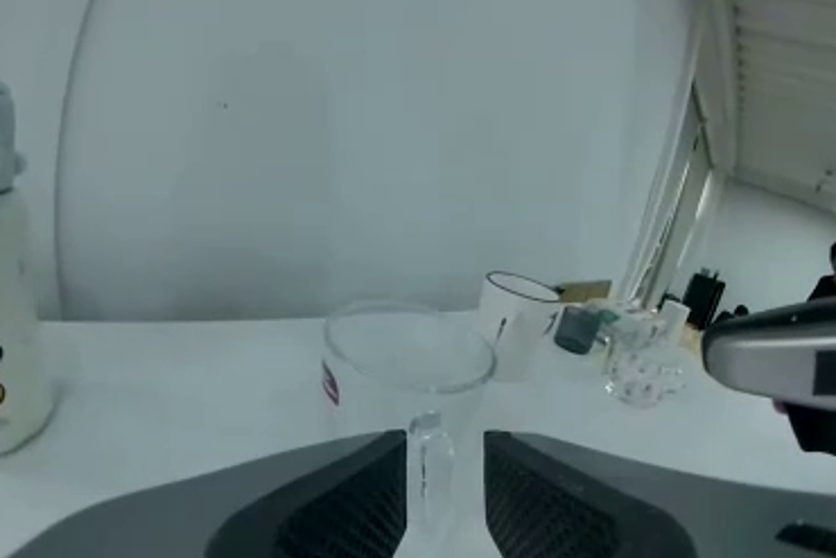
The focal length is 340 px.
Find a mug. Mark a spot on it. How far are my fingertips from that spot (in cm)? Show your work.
Where the fingertips would meet: pixel (466, 428), depth: about 11.0 cm
Mug: pixel (520, 310), depth: about 29.6 cm
Ahead = object depth - fingertip depth = 29.6 - 11.0 = 18.6 cm
Right of the fingertips: about 6.1 cm
Down from the fingertips: about -1.9 cm
Straight-line distance = sqrt(ahead^2 + right^2 + down^2) = sqrt(18.6^2 + 6.1^2 + (-1.9)^2) = 19.7 cm
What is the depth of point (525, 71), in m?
0.616
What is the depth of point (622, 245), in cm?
142.9
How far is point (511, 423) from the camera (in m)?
0.270
